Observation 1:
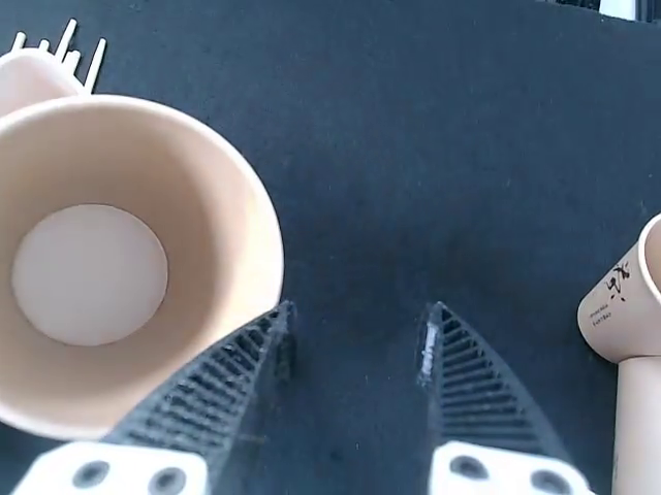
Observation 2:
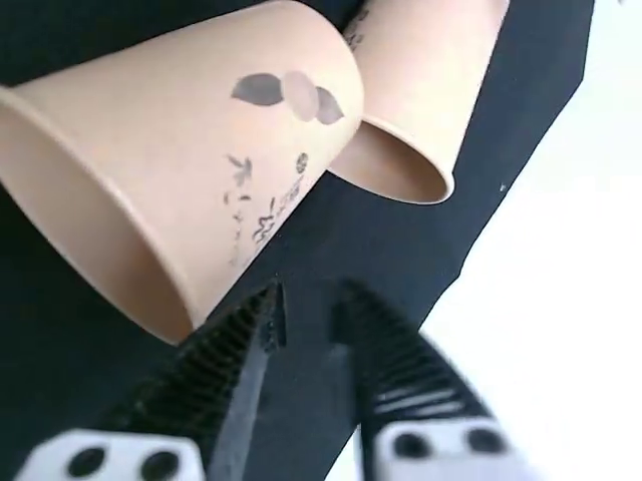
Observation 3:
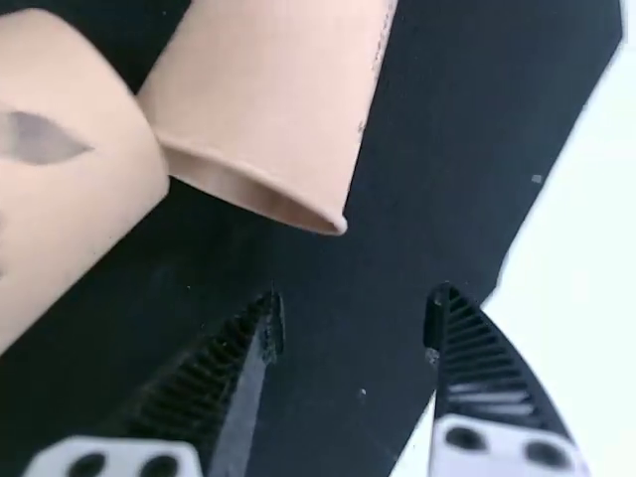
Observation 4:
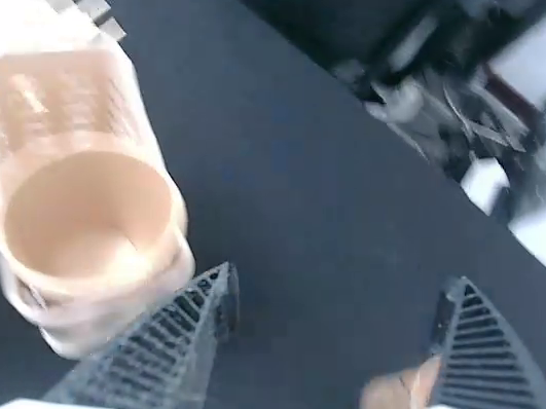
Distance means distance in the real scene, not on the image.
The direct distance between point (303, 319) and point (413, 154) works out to 0.217 m.
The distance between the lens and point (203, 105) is 0.432 m.
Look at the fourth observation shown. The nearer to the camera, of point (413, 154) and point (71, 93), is point (71, 93).
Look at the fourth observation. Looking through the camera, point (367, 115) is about 0.492 m away.
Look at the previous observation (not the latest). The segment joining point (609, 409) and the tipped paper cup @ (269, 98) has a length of 0.384 m.
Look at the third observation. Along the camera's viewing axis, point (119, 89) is 0.088 m out.
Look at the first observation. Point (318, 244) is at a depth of 0.318 m.
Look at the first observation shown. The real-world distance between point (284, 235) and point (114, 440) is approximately 0.244 m.
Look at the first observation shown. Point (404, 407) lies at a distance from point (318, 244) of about 0.116 m.
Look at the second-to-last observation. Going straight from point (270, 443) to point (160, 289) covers 0.128 m.
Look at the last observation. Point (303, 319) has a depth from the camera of 0.393 m.
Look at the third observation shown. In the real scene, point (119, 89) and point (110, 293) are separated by 0.088 m, point to point.
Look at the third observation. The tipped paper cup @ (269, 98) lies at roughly 0.100 m from the camera.
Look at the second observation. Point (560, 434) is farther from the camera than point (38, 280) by 0.280 m.
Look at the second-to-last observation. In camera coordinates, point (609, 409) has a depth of 0.349 m.
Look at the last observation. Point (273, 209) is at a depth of 0.417 m.
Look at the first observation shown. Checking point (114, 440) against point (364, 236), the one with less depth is point (114, 440).
